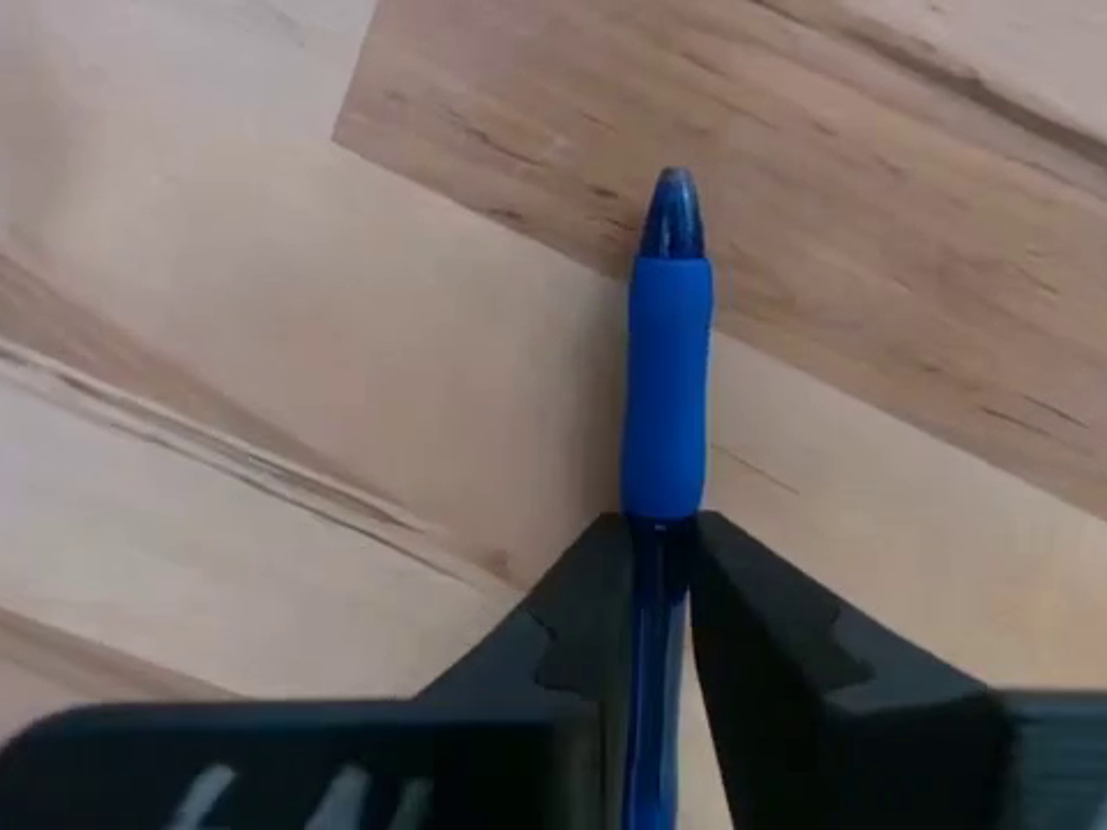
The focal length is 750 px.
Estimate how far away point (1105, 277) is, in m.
0.098
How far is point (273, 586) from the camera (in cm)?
11.4
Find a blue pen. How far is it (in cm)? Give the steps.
Position in the image: (669, 298)
Endpoints: (623, 497), (699, 501)
Size in the image = sqrt((699 - 623)^2 + (501 - 497)^2) = 76 px
Actual size: about 1.0 cm
Distance = focal length * actual size / size in the image = 750 * 1.0 / 76 = 9.9 cm
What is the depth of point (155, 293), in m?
0.099
